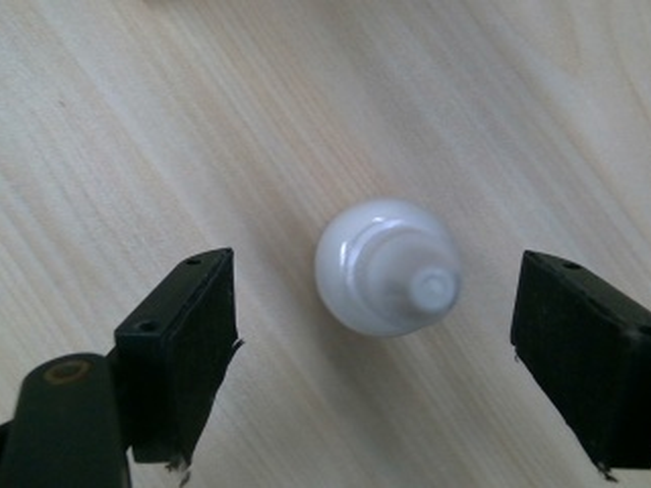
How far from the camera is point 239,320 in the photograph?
144 mm

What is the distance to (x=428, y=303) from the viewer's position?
0.321ft

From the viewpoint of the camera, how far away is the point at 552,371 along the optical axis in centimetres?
8.6

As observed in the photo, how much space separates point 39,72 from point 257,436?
13.5 centimetres

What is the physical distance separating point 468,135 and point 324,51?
2.14 inches

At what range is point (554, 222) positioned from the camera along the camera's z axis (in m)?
0.148

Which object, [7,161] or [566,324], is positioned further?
[7,161]

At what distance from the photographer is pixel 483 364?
0.490 feet

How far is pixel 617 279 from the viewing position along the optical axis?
0.150 metres

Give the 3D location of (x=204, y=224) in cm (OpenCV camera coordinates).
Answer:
(-3.9, -0.6, 14.2)

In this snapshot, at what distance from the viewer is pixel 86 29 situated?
0.137 metres

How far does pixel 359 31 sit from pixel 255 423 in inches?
5.21

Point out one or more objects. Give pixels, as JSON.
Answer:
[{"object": "small white plastic bottle", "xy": [385, 267]}]

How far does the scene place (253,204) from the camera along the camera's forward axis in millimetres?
143

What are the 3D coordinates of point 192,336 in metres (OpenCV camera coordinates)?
(-0.023, 0.016, 0.076)

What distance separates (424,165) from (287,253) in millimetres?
53
